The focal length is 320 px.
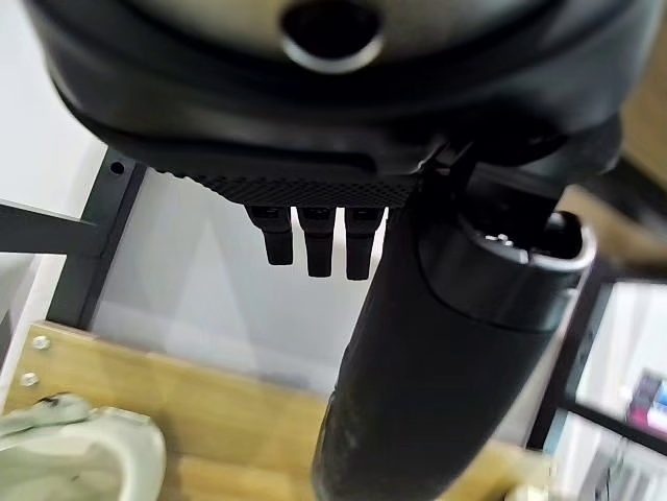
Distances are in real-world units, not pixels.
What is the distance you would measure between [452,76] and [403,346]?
0.05 meters

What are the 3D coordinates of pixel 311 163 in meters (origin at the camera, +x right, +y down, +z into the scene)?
(-0.007, -0.019, 0.060)

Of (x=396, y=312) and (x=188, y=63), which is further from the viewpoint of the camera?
(x=396, y=312)

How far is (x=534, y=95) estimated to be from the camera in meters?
0.05

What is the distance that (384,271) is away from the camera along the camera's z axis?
0.234 ft

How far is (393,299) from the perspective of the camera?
0.07m

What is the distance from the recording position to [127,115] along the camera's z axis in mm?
47

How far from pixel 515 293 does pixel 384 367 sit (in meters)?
0.03

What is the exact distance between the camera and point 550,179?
53 mm

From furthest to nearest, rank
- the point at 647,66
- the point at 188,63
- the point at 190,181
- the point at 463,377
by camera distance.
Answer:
the point at 190,181
the point at 647,66
the point at 463,377
the point at 188,63

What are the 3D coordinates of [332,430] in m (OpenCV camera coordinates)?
(-0.005, 0.054, 0.103)

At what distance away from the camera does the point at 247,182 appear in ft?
0.23

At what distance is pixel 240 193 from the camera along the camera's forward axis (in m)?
0.08

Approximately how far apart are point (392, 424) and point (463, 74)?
7.6 cm

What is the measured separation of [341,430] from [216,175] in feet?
0.26

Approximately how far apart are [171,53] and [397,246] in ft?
0.16

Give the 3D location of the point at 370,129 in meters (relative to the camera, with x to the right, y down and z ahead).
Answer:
(0.003, -0.021, 0.050)

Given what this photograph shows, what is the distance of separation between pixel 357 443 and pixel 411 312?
5.0 centimetres

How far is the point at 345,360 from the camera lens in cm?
9.2

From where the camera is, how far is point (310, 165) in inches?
2.39

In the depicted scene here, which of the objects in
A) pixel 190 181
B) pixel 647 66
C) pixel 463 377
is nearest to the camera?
pixel 463 377

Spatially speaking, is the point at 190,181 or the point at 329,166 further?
the point at 190,181

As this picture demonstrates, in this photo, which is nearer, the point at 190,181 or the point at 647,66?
the point at 647,66
